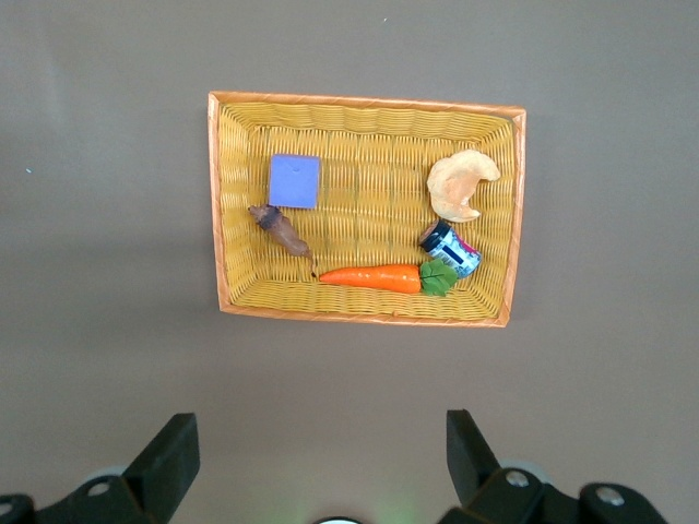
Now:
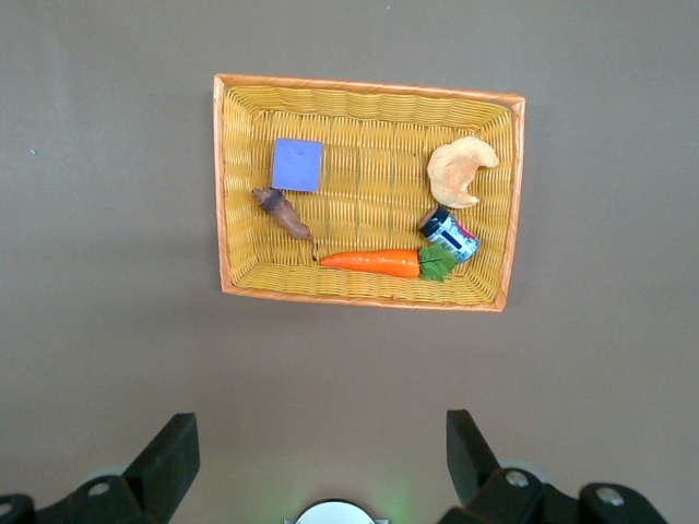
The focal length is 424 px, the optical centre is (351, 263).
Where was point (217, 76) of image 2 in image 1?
[212, 94]
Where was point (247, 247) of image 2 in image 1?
[245, 264]
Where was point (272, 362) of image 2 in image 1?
[272, 380]
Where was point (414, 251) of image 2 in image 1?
[415, 266]
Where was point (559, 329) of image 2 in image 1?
[565, 342]
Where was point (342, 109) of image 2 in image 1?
[339, 124]
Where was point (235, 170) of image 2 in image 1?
[231, 187]
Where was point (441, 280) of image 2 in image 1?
[443, 294]
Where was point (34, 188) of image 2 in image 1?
[30, 207]
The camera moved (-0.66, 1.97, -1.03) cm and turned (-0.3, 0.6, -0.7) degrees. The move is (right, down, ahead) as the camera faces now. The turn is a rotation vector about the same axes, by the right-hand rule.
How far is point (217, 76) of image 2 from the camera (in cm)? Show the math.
Same point in image 1: (212, 94)
Lens distortion: small
Corrected for the turn = (212, 94) rotated by (0.3, -0.6, 0.7) degrees = (209, 89)
Shift in y = 89 - 76 = 13 px
Pixels from centre = 89 - 263 = -174 px
Depth = (focal length · move down - pixels from centre · move ahead) / shift = (424 · 1.97 - (-174) · (-1.03)) / 13 = (835.28 - 179.22) / 13 = 656.06 / 13 = 50.5 cm
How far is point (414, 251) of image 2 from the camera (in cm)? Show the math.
Same point in image 1: (415, 266)
Lens distortion: small
Corrected for the turn = (415, 266) rotated by (0.3, -0.6, 0.7) degrees = (410, 265)
Shift in y = 265 - 251 = 14 px
Pixels from centre = 265 - 263 = 2 px
Depth = (focal length · move down - pixels from centre · move ahead) / shift = (424 · 1.97 - 2 · (-1.03)) / 14 = (835.28 - (-2.06)) / 14 = 837.34 / 14 = 59.8 cm
